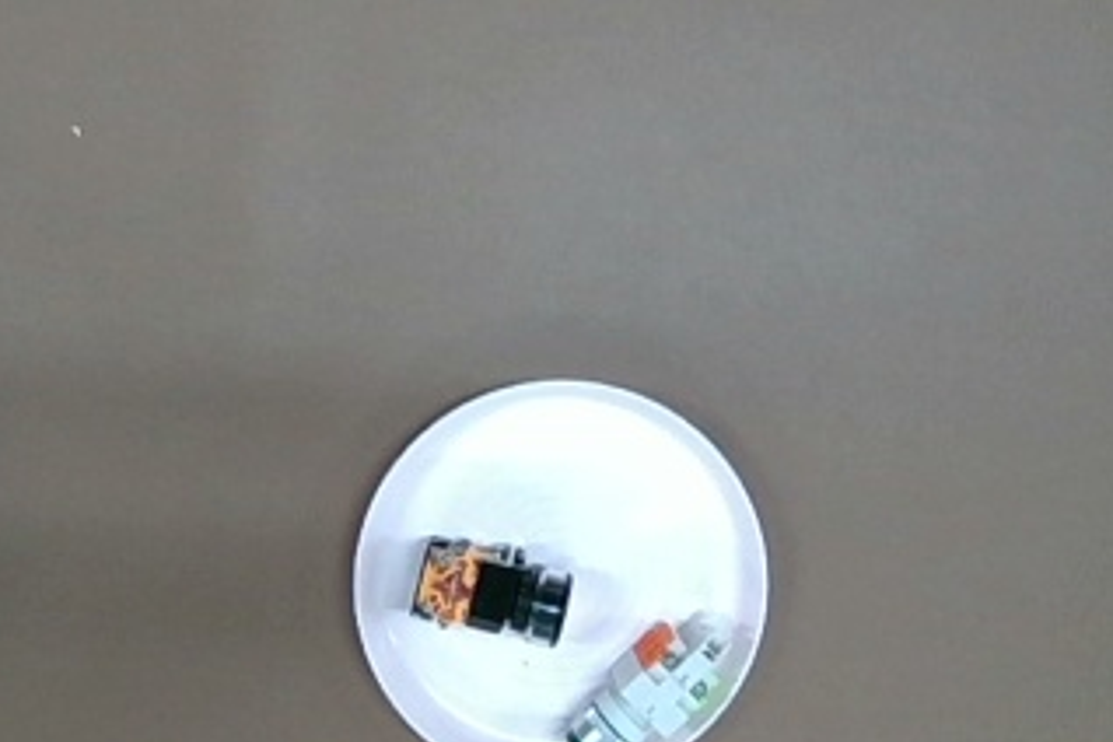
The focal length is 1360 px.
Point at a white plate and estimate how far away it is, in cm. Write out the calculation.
Position in the image: (575, 470)
Endpoints: (355, 584), (764, 584)
Size in pixels = 764 - 355 = 409 px
Real size: about 18.4 cm
Depth = focal length * real size / size in pixels = 1360 * 18.4 / 409 = 61.2 cm
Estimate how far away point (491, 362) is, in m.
0.616
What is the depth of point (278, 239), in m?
0.613
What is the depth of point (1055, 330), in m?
0.616
